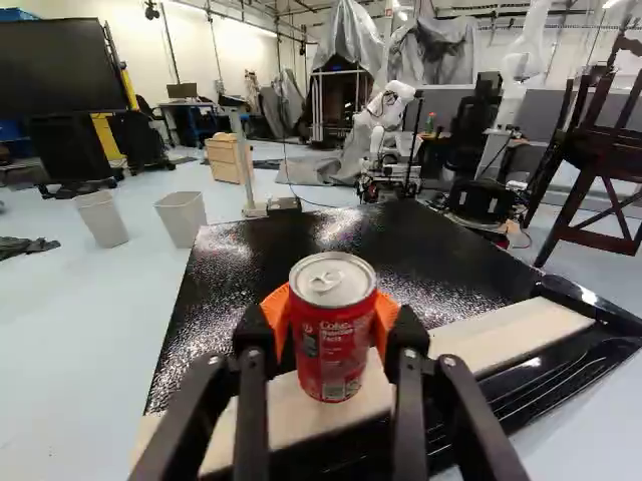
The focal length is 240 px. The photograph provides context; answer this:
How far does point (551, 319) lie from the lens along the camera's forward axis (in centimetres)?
25.4

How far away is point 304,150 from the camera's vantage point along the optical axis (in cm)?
528.0

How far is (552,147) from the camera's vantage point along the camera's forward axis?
1.84m

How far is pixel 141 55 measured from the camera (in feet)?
16.12

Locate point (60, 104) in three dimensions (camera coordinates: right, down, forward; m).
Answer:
(-3.028, -1.636, 2.577)

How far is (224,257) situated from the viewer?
36.8 cm

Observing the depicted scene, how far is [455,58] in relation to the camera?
10.323 feet

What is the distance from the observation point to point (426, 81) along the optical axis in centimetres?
328.7

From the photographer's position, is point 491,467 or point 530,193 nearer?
point 491,467

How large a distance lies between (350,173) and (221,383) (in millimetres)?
3313

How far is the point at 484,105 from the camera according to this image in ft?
6.40

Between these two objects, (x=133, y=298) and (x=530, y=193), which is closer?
(x=133, y=298)

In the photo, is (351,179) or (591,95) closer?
(591,95)

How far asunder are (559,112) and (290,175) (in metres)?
3.21

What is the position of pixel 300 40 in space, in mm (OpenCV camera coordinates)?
(-862, -6154, 6983)

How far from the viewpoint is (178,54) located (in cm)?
543.2

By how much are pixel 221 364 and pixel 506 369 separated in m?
0.23

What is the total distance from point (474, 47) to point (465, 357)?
13.938 feet

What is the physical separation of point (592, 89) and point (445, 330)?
2.40 meters

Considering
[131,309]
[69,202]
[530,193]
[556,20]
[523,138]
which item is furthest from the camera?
[556,20]

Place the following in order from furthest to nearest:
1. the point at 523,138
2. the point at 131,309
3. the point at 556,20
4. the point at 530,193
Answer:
1. the point at 556,20
2. the point at 523,138
3. the point at 530,193
4. the point at 131,309

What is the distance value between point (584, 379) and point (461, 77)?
4.13 m

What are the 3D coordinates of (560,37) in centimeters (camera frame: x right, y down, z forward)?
(523.1, -482.6, 515.7)
